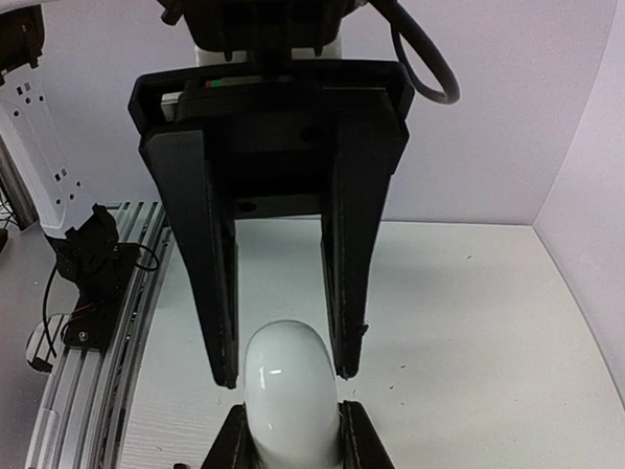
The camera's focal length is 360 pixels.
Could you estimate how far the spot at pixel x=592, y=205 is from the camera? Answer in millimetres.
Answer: 508 mm
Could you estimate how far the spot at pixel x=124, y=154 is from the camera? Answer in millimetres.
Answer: 548 mm
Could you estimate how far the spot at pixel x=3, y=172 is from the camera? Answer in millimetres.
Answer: 492 mm
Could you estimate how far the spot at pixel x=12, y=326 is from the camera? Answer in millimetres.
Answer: 409 mm
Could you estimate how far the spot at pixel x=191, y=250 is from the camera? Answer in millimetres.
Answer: 100 mm
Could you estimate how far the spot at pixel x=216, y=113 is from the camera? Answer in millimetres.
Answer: 105 mm
